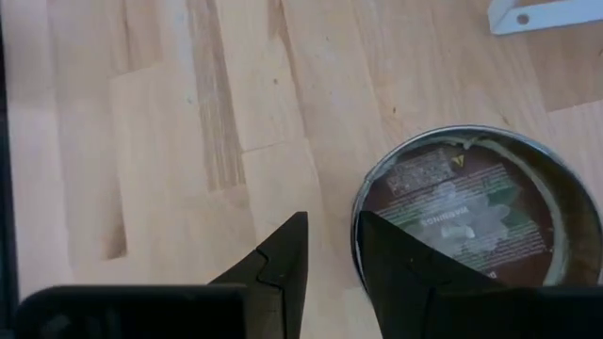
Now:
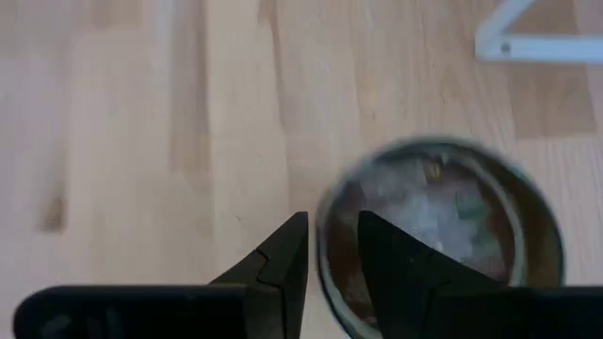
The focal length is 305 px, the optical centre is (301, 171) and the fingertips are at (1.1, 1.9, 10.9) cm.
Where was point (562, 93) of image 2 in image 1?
[593, 55]
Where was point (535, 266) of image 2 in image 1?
[575, 242]
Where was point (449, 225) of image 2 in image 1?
[480, 210]
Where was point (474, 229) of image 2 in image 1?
[506, 212]
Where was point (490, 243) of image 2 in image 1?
[525, 224]
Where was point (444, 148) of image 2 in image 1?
[463, 136]
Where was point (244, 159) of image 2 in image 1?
[275, 170]
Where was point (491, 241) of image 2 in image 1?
[526, 222]
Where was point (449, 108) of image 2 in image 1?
[470, 90]
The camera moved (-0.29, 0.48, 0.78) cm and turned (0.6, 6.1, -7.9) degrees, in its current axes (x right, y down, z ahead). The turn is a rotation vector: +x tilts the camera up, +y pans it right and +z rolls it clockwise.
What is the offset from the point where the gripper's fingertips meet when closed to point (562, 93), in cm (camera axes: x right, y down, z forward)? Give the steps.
In image 1: (593, 55)
Lens distortion: small, but there's too little parallax to triangulate reliably
Estimated depth: about 18.6 cm
Right of the camera: about 16.1 cm
Down from the camera: about -4.8 cm
Offset = (right, down, depth) - fingertips = (16.1, -4.8, 18.6) - (1.1, 1.9, 10.9) = (15.0, -6.7, 7.7) cm
Between the fingers? no
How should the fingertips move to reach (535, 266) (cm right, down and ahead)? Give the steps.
In image 1: (575, 242)
Lens distortion: small
With the camera's turn undone = (575, 242) rotated by (-0.6, -6.1, 7.9) degrees = (511, 271)
Disparity in x = 511 - 535 = -24 px
Pixels from centre = 511 - 301 = 210 px
Depth = (focal length * move right - pixels from centre * move ahead) / disparity = (305 * (-0.29) - 210 * 0.78) / (-24) = (-88.45 - 163.8) / (-24) = -252.25 / (-24) = 10.5 cm
Right of the camera = (x - centre x) * depth / focal length = (535 - 301) * 10.5 / 305 = 8.1 cm
Down from the camera = (y - centre y) * depth / focal length = (266 - 171) * 10.5 / 305 = 3.3 cm
Offset = (right, down, depth) - fingertips = (8.1, 3.3, 10.5) - (1.1, 1.9, 10.9) = (7.0, 1.4, -0.4) cm
Between the fingers? no
